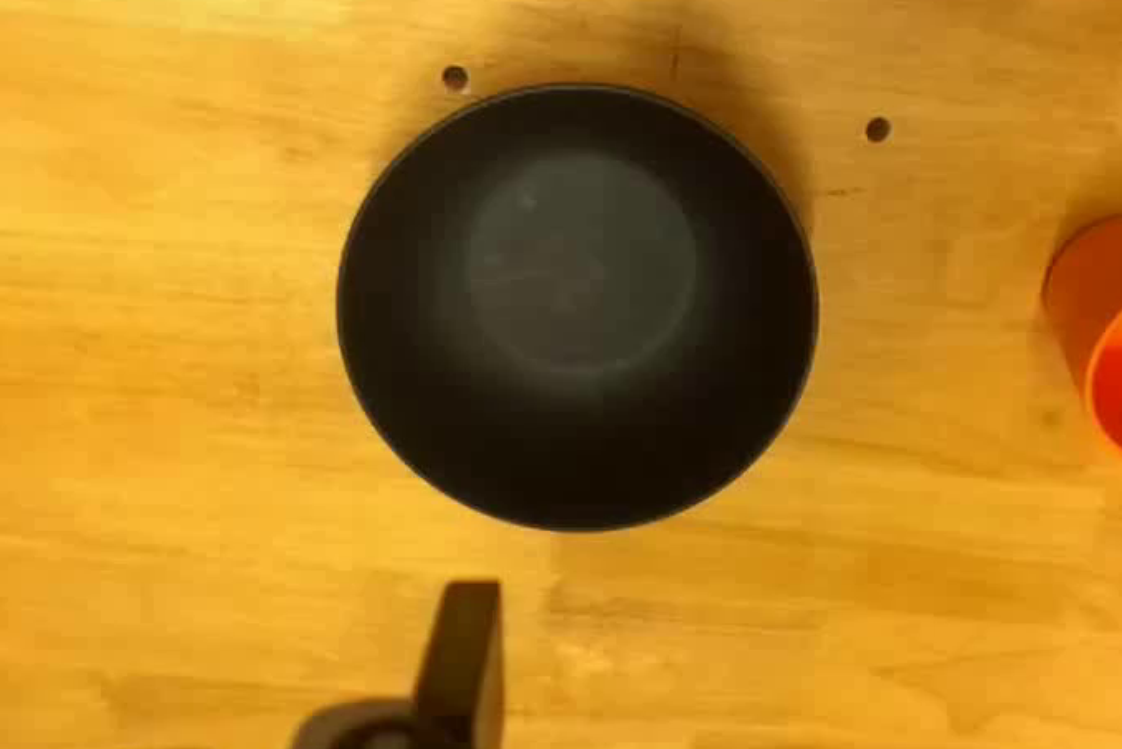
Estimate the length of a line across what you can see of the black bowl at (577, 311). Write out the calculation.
True span: about 17.5 cm
Opposite edges: (336, 308), (817, 308)
Apparent span = 817 - 336 = 481 px
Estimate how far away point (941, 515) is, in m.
0.55
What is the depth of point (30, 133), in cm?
47.3
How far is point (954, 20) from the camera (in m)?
0.44
